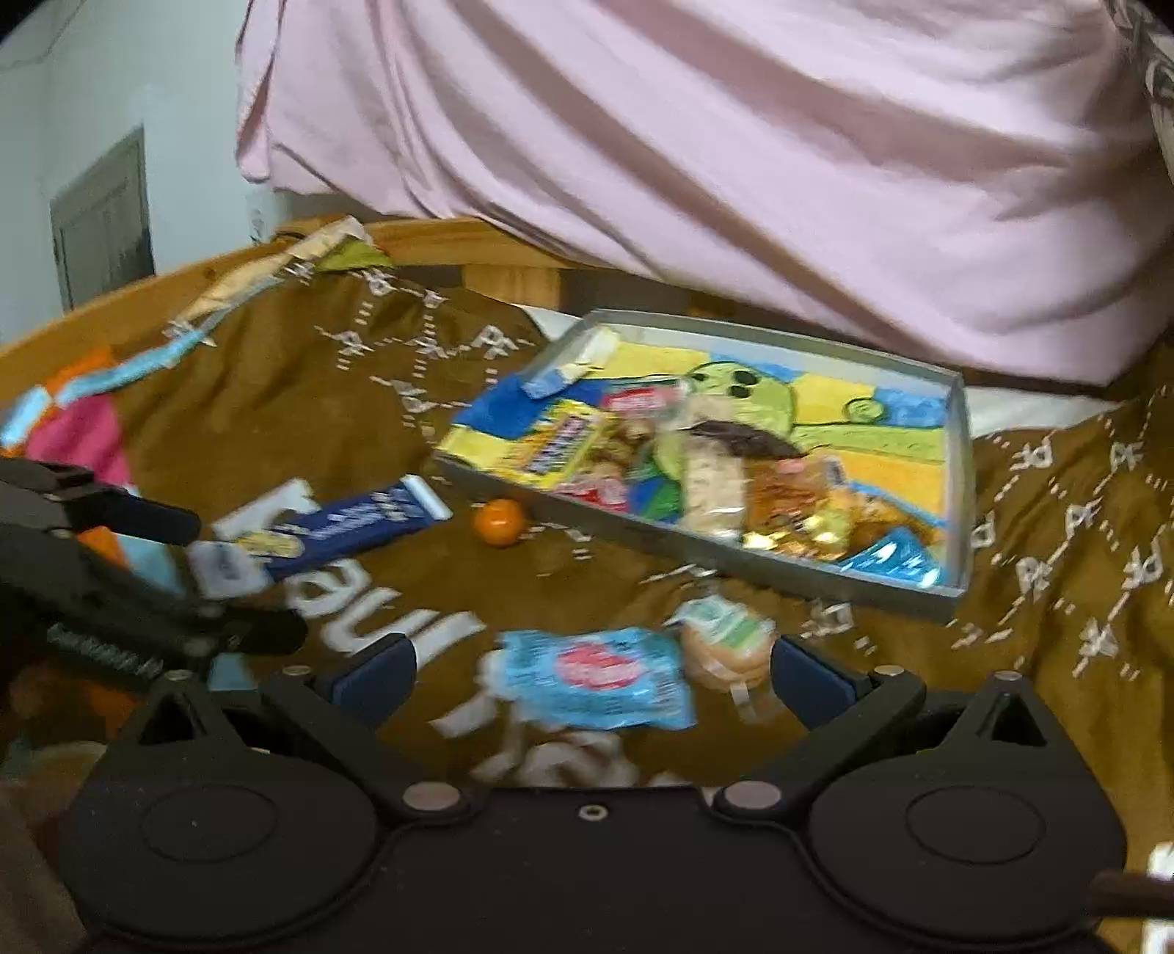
the shallow grey tin tray/the pink sheet at pixel (943, 180) farther from lens:
The pink sheet
the small orange fruit width:
3.2 cm
